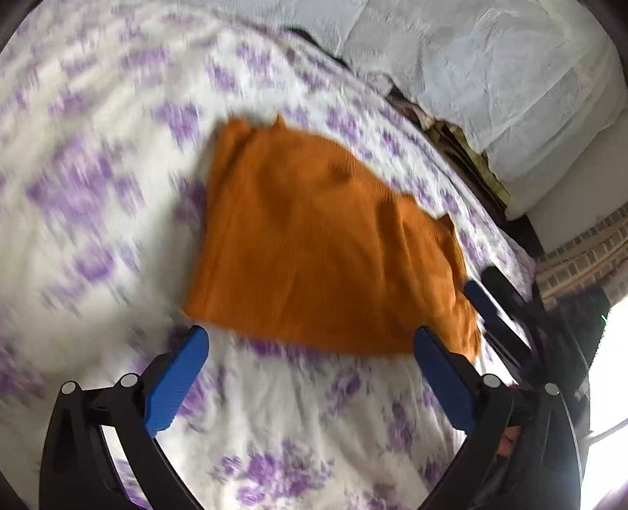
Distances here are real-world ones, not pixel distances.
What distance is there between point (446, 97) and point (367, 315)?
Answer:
573 millimeters.
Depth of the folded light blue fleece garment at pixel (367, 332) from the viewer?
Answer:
Not in frame.
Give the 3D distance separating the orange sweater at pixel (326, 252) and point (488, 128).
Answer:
620 millimeters.
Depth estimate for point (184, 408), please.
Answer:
85 millimeters.
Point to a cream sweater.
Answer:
Not in frame.
